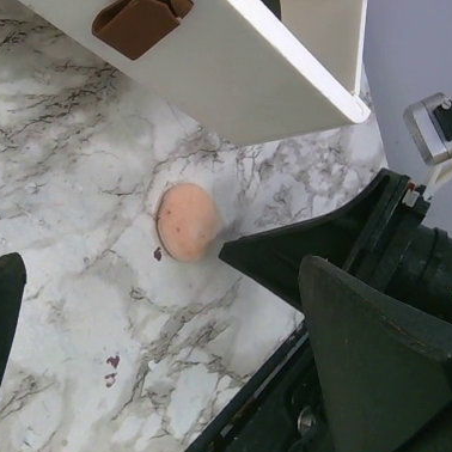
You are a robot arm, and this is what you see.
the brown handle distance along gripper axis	8.7 cm.
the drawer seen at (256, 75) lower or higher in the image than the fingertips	Higher.
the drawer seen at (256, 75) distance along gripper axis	9.8 cm.
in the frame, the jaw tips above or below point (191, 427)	Above.
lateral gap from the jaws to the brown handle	Left 1.2 cm.
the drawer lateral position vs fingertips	Right 4.0 cm.
